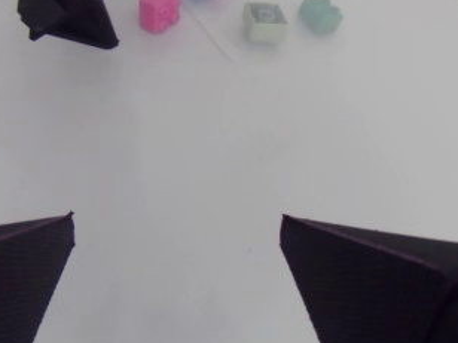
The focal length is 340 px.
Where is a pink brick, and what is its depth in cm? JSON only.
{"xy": [159, 3], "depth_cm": 25.9}
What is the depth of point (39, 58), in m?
0.26
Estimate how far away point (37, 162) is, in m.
0.21
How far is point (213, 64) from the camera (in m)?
0.27
